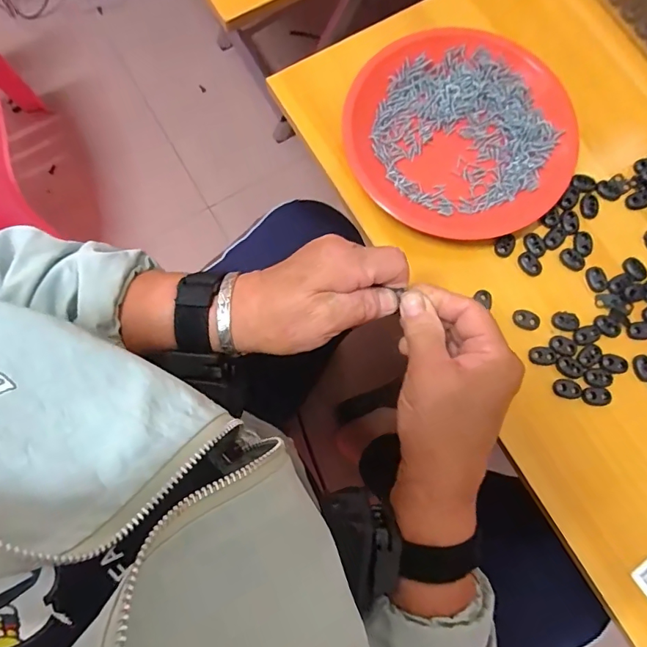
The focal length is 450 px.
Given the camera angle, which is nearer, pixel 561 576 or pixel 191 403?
pixel 191 403

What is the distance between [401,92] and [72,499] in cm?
40.0

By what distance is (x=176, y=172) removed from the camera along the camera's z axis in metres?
0.997

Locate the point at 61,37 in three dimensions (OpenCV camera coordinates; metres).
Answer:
(-0.594, -0.648, 1.026)

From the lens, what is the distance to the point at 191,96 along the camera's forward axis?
1113 mm

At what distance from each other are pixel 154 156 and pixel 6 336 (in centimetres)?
93.9

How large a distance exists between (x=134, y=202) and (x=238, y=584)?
0.989 m

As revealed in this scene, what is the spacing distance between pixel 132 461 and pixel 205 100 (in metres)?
1.139

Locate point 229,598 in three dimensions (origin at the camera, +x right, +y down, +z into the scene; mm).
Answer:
(-35, 103, 169)

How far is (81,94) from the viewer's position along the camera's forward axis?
0.969m

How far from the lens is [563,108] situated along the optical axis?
390 millimetres

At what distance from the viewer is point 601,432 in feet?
1.182

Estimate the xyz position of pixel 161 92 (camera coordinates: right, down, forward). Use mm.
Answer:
(-401, -571, 1116)

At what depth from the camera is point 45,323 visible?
0.625 ft

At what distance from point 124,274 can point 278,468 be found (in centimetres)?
16.9

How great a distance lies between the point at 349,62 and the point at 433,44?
8.1 centimetres

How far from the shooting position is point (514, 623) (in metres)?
0.392

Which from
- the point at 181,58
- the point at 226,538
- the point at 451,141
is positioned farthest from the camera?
the point at 181,58

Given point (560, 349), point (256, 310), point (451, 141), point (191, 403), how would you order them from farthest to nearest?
point (451, 141)
point (560, 349)
point (256, 310)
point (191, 403)

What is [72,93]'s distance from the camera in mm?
964

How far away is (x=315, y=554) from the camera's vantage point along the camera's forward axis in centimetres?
19.3

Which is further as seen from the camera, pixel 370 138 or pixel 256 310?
pixel 370 138
